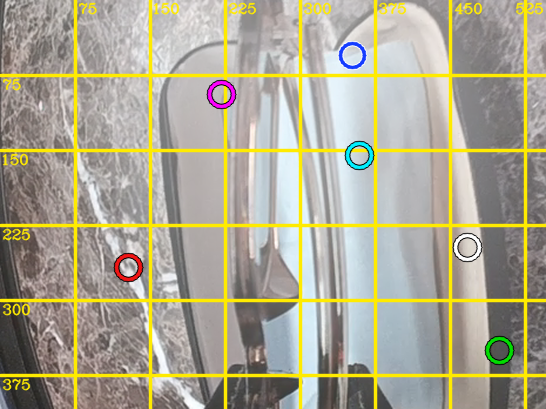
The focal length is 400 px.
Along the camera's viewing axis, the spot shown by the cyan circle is 13.3 cm out.
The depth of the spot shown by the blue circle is 12.7 cm.
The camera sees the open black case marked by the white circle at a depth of 10.3 cm.
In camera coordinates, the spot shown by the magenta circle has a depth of 12.6 cm.
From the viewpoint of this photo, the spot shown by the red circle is 18.4 cm away.
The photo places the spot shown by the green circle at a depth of 9.4 cm.
